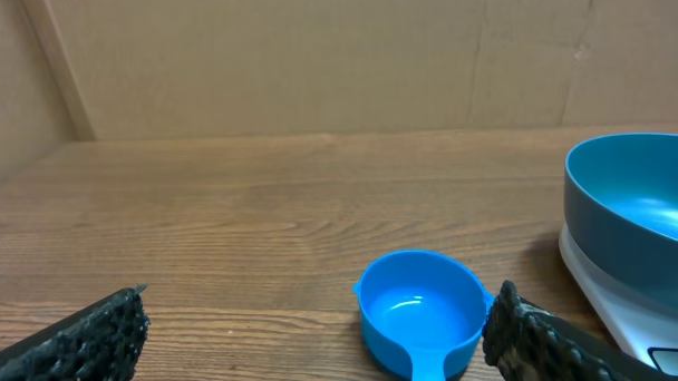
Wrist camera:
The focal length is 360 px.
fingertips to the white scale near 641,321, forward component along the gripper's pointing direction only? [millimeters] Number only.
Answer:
108
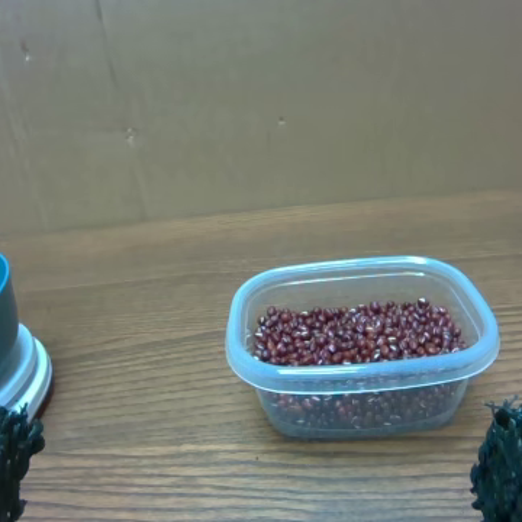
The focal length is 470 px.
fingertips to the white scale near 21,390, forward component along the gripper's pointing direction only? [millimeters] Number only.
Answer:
189
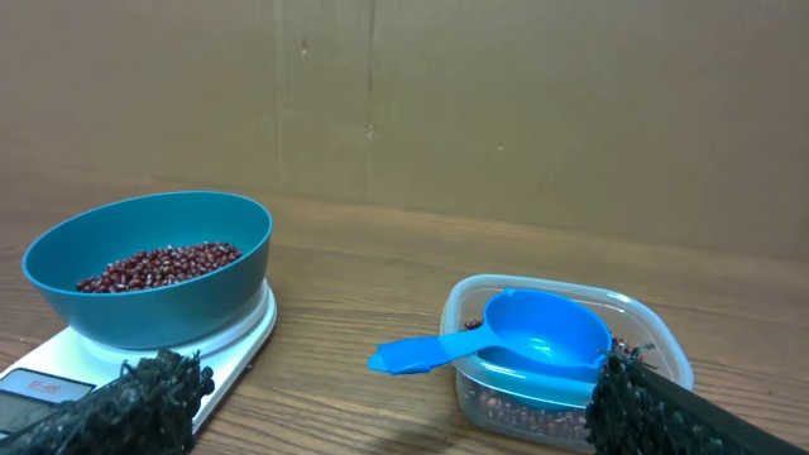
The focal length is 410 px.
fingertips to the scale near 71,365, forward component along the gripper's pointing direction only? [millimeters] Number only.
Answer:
153
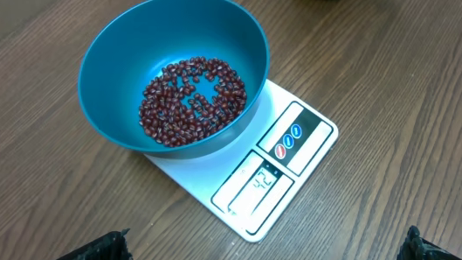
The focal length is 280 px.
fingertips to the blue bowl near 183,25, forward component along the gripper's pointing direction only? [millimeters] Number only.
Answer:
254
